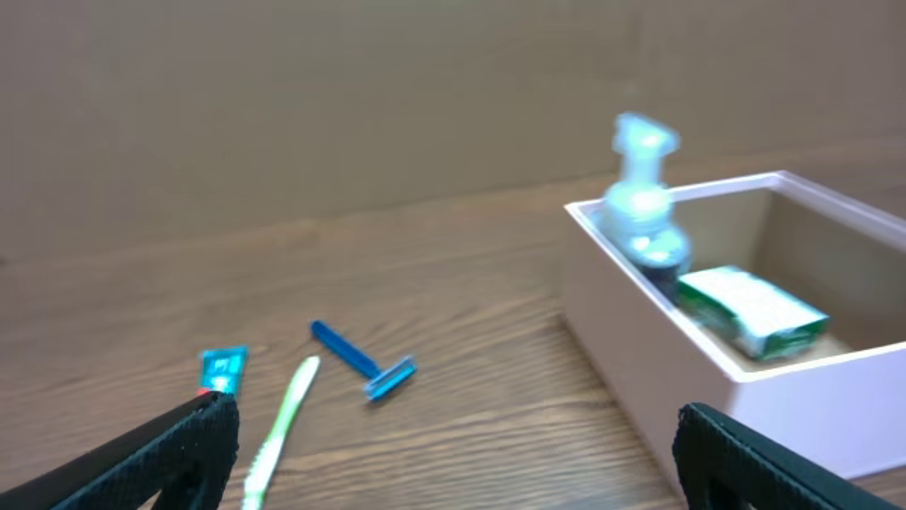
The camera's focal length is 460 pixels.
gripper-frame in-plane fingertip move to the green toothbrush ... 0.117 m to the left and 0.169 m down
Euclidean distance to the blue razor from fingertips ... 0.244 m
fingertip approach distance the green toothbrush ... 0.135 m
